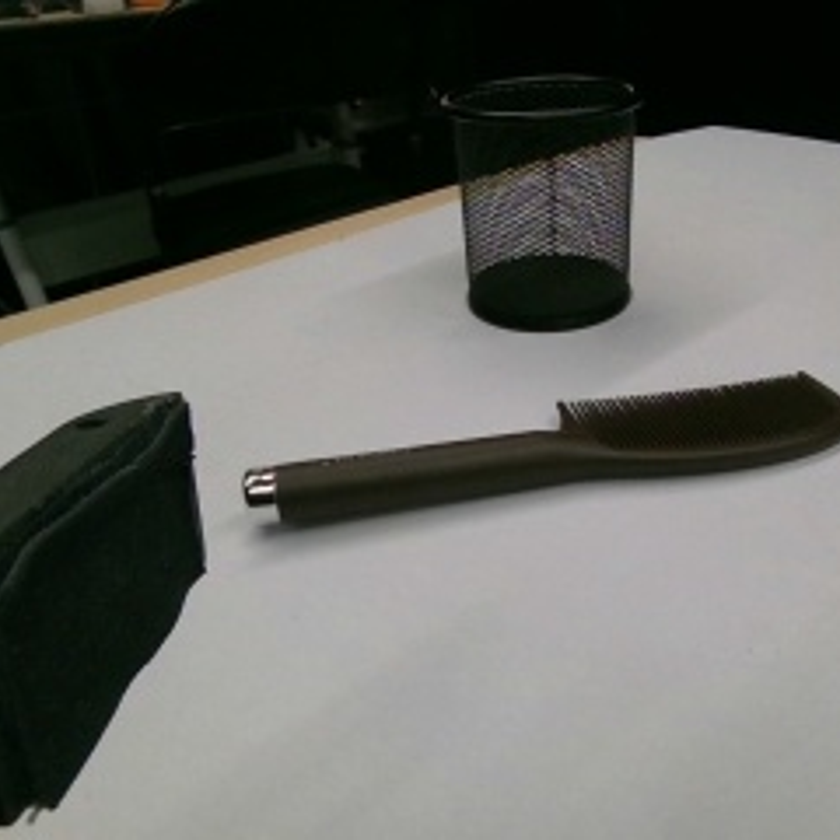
Q: How much is the width of the cup? Tell me briefly.
A: Something like 0.076m.
Q: longest dimension the cup
Tell me briefly.
A: About 0.123m, I think.
Q: Now determine: the comb or the cup, which is farther from the camera? Answer in a sentence.
A: The cup, it's more distant.
